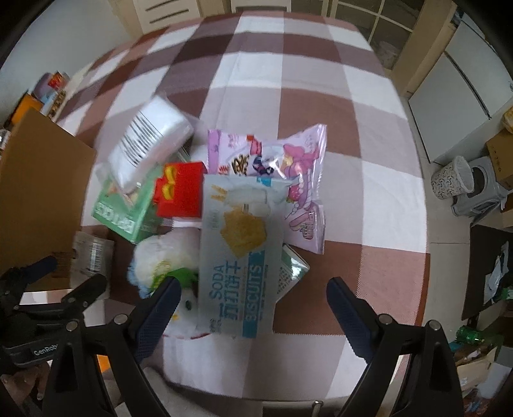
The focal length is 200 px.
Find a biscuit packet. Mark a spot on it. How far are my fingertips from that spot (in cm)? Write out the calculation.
Where the fingertips would meet: at (254, 276), depth ≈ 12.9 cm
Biscuit packet: at (236, 251), depth ≈ 13.1 cm
Forward = object depth - fingertip depth = 13.1 - 12.9 = 0.2 cm
Right of the fingertips ≈ -1.2 cm
Down from the fingertips ≈ -1.7 cm
Distance = √(forward² + right² + down²) = √(0.2² + (-1.2)² + (-1.7)²) = 2.1 cm
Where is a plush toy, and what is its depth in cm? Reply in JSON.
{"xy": [167, 259], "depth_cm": 14.1}
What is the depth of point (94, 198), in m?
0.22
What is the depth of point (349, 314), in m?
0.08
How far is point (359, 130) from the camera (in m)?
0.20
